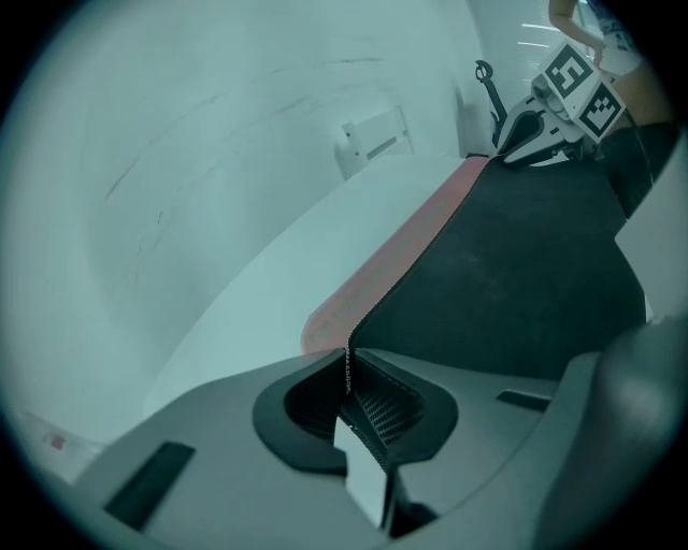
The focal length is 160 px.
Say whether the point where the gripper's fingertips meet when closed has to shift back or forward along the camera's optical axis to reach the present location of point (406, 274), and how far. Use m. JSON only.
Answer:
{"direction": "forward", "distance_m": 0.024}

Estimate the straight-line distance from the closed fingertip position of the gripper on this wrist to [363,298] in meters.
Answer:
0.04

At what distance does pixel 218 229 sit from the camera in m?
0.31

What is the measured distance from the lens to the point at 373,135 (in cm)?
44.1

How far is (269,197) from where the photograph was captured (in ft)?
1.21

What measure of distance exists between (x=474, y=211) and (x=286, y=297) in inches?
9.18

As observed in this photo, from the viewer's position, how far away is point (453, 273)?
0.402 feet

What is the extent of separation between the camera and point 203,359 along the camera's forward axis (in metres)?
0.17

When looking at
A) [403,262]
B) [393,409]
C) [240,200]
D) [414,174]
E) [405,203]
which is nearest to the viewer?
[393,409]

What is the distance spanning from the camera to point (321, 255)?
19.9 centimetres

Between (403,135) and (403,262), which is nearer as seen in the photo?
(403,262)

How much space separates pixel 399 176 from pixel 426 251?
0.618ft

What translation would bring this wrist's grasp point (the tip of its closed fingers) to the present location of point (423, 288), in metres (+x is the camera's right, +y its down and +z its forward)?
(0.055, -0.041, 0.014)

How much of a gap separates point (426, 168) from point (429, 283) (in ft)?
0.79

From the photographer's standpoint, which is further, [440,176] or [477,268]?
[440,176]

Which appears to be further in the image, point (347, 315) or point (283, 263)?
point (283, 263)

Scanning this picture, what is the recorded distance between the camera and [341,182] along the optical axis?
503 mm

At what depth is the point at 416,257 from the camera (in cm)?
14.4

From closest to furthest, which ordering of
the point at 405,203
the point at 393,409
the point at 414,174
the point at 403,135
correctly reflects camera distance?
the point at 393,409
the point at 405,203
the point at 414,174
the point at 403,135

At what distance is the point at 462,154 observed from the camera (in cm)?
134.4

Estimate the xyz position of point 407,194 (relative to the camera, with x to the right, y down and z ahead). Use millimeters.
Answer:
(89, -112, 211)

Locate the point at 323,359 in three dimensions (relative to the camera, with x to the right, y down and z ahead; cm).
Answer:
(-1.4, 5.3, 9.1)

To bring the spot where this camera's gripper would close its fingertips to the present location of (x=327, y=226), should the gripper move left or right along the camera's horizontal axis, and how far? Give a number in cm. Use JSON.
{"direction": "left", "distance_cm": 3.5}

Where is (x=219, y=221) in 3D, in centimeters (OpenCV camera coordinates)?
(-28.7, -11.6, 30.7)

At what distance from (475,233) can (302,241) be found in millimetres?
217

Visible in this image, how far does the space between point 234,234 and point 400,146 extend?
0.69 m

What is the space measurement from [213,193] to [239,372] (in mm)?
356
